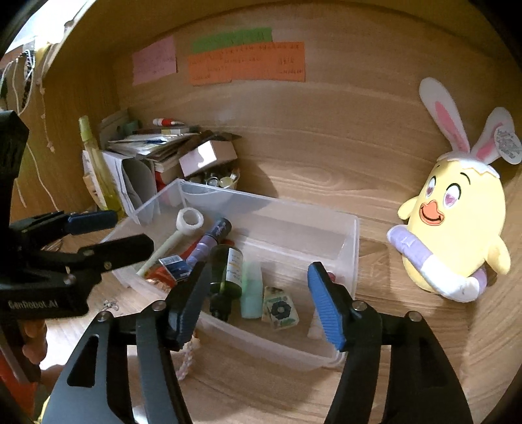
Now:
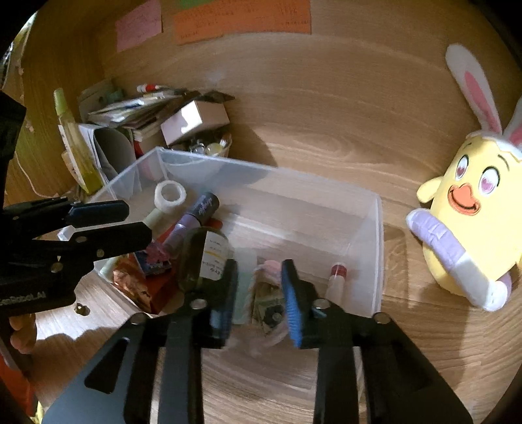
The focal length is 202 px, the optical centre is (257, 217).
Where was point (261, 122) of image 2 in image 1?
[264, 158]
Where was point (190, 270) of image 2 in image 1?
[216, 278]
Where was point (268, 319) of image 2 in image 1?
[274, 311]
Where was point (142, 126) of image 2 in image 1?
[163, 159]
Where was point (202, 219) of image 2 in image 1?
[218, 239]
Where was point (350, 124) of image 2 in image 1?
[338, 158]
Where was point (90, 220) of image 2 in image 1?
moved
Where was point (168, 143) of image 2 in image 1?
[186, 175]
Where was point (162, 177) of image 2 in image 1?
[180, 204]
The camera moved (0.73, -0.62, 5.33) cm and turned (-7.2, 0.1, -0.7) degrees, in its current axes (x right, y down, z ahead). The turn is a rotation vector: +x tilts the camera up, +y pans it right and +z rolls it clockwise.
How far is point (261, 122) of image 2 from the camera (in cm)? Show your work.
Same point in image 1: (264, 158)
Lens distortion: too large to triangulate
Depth ≈ 26.7 cm
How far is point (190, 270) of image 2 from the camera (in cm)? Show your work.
Same point in image 1: (216, 278)
Lens distortion: small
Corrected for the turn = (216, 278) rotated by (7.2, -0.1, 0.7) degrees = (216, 251)
Disparity in x = 216 − 190 = 26 px
Pixels from centre = 216 − 257 = -41 px
Depth = (focal length × move right − pixels from centre × move ahead) ÷ disparity = (202 × 0.73 − (-41) × 5.33) ÷ 26 = (147.46 − (-218.53)) ÷ 26 = 365.99 ÷ 26 = 14.1 cm
